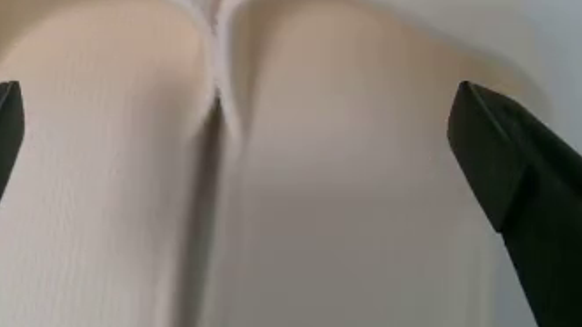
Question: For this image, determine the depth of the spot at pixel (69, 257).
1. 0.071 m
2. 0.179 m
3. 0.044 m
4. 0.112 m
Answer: 2

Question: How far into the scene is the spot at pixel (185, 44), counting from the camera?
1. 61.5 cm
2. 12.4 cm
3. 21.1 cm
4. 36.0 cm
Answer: 3

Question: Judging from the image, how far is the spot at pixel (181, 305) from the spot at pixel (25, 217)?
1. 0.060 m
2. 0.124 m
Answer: 1

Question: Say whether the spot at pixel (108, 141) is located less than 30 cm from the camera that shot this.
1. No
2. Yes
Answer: 2

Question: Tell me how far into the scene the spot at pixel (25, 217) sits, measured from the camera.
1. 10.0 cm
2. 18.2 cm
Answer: 2

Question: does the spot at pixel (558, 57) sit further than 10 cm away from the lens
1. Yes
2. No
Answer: 1

